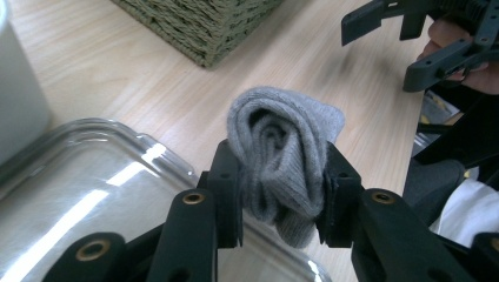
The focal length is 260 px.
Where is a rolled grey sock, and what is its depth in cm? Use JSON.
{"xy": [283, 159], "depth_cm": 8.2}
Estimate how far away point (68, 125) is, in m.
0.15
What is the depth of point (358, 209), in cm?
7.1
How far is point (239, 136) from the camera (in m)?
0.09
